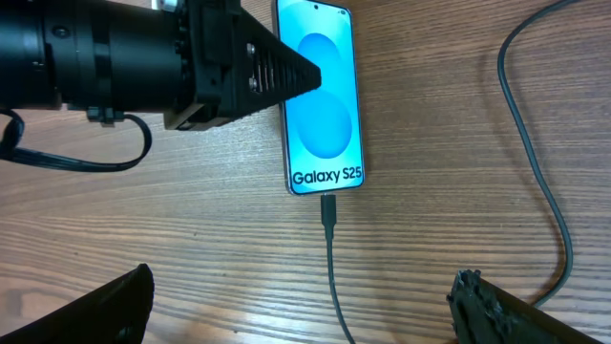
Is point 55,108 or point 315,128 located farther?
point 315,128

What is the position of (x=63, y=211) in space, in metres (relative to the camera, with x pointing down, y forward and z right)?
(0.053, 0.404, -0.315)

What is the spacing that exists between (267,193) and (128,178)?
181mm

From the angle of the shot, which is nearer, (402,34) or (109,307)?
(109,307)

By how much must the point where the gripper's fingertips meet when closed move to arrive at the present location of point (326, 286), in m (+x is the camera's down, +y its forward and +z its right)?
(0.071, 0.189, 0.023)

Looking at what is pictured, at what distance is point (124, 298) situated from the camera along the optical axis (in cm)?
8.0

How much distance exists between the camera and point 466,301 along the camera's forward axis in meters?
0.09

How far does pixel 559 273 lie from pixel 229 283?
0.28 m

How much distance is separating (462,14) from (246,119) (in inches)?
7.88

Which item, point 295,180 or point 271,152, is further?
point 271,152

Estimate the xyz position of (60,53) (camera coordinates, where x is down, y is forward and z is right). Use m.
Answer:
(-0.051, 0.134, -0.106)

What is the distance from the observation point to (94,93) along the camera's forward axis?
148mm

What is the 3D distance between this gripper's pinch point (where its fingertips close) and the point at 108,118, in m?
0.13

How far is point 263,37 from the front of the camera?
0.626ft

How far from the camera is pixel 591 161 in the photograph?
21.1 cm

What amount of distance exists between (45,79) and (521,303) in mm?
191

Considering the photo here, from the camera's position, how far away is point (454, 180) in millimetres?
241

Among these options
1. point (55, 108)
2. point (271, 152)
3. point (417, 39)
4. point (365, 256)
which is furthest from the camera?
point (271, 152)

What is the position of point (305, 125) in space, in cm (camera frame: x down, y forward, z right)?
(-3.3, 22.9, 0.2)

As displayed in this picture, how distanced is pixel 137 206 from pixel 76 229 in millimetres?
114

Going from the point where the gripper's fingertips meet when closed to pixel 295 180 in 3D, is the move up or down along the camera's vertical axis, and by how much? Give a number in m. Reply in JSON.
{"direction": "up", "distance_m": 0.028}

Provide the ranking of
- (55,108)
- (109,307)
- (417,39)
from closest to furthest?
(109,307), (55,108), (417,39)

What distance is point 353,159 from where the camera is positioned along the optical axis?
24.4cm

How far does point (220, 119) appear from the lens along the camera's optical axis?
7.31 inches

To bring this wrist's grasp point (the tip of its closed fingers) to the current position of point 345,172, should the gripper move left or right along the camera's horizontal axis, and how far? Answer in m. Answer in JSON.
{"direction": "right", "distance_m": 0.033}

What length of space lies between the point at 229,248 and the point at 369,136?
0.18 meters

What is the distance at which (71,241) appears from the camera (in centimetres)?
40.3
